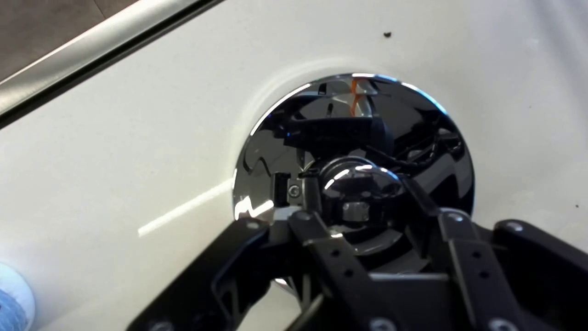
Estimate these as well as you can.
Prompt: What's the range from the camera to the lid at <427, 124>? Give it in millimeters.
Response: about 182 millimeters

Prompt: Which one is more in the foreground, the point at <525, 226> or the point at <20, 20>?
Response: the point at <525, 226>

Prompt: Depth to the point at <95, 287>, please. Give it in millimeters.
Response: about 201 millimeters

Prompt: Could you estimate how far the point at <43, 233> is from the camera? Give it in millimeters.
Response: about 193 millimeters

